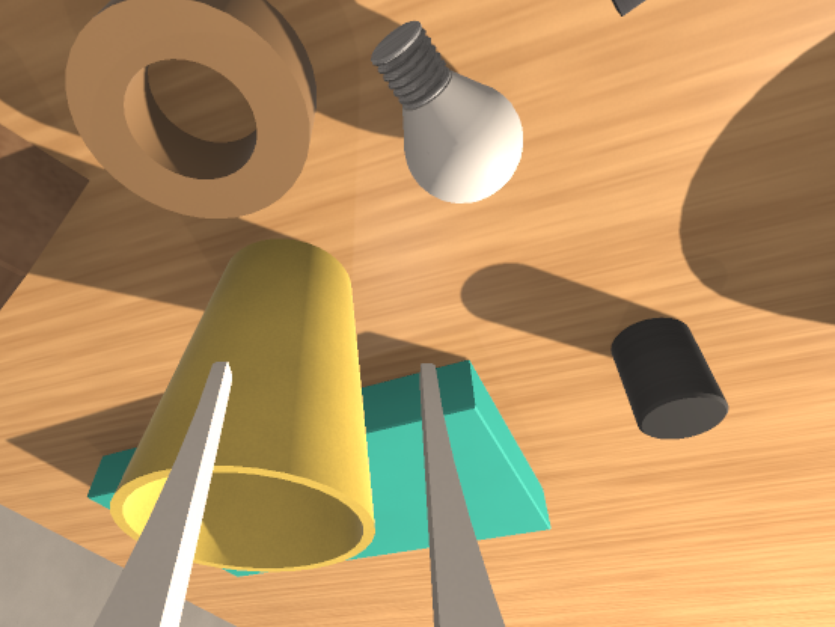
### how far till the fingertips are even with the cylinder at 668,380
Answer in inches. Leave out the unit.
1.8

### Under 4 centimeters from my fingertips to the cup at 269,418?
Yes.

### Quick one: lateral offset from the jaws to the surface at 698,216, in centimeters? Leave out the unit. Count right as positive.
11.3

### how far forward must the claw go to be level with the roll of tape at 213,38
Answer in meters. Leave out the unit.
0.058

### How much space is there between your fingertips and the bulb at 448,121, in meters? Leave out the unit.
0.064

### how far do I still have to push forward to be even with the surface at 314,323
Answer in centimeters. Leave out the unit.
3.9

